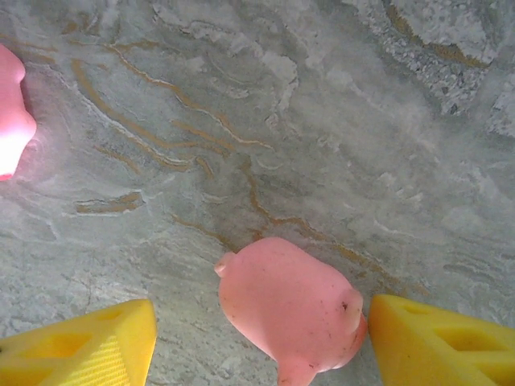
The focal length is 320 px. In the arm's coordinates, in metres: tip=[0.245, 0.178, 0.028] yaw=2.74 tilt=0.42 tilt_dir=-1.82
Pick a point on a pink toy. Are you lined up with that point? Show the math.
Pink toy: at (294, 305)
Spot straight below the gripper: (262, 312)
Offset right in the picture ≈ 0.009 m
Offset up in the picture ≈ 0.005 m
Picture right, in the arm's axes = (cos(yaw), sin(yaw)) = (cos(2.74), sin(2.74)) = (-0.920, 0.391)
Picture up, in the arm's axes = (-sin(yaw), cos(yaw)) = (-0.391, -0.920)
Move = offset right · picture right + offset up · picture up = 0.009 · (-0.920, 0.391) + 0.005 · (-0.391, -0.920) = (-0.010, -0.001) m
Target = tip + move = (0.245, 0.178) + (-0.010, -0.001) = (0.235, 0.177) m
Length of the move = √((-0.010)² + (-0.001)²) = 0.010 m
Lined up (within 0.02 m)? 0.010 < 0.02, so yes
